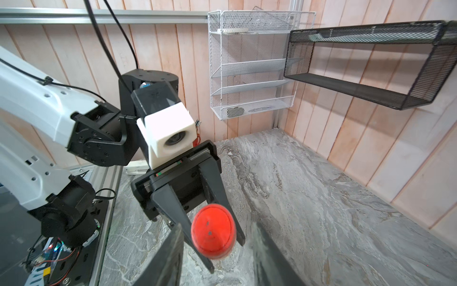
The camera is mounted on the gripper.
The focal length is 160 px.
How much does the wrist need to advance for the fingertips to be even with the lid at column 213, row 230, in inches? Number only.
0.6
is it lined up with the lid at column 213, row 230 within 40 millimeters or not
Yes
